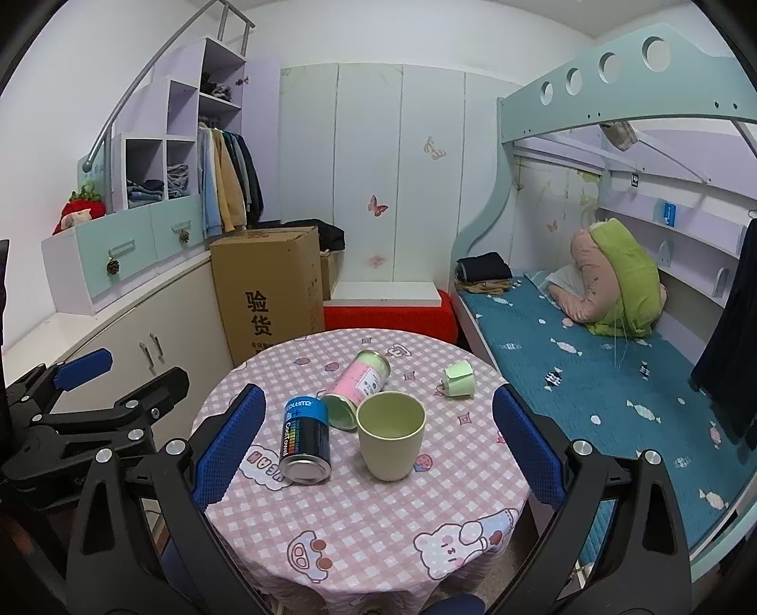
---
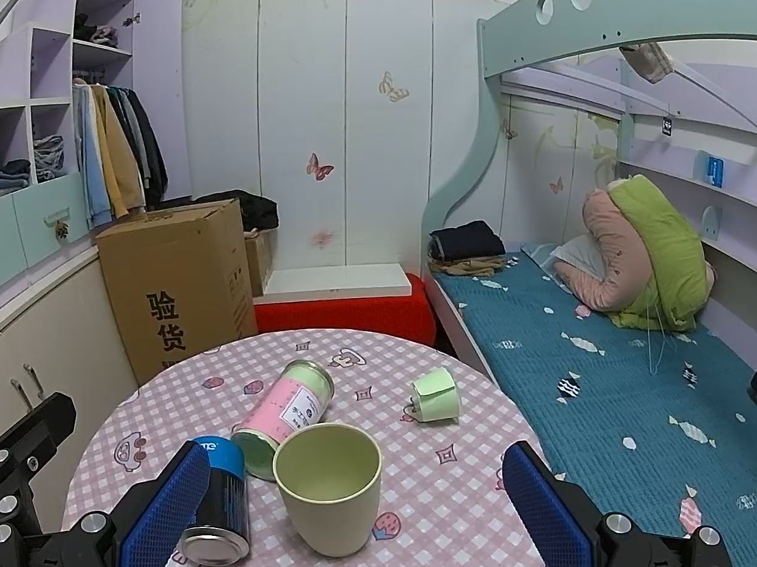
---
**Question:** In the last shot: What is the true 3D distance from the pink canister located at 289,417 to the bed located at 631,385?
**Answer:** 1030 mm

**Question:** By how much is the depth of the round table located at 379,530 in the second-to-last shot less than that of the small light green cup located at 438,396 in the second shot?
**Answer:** 151 mm

